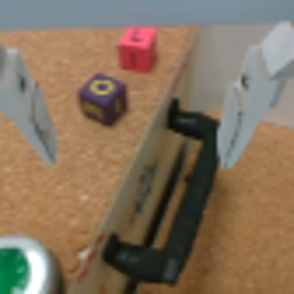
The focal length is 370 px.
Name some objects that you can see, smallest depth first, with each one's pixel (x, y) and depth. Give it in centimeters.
1. silver green can: [26, 267]; 25.4 cm
2. purple letter cube: [103, 99]; 34.9 cm
3. red letter cube: [138, 43]; 40.0 cm

